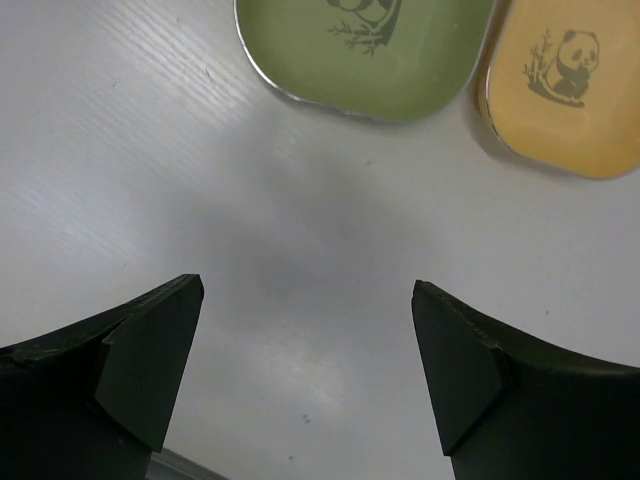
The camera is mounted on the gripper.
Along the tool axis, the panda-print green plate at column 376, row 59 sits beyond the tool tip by 7 inches.
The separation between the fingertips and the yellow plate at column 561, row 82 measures 10 inches.
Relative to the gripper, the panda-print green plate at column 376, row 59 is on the right.
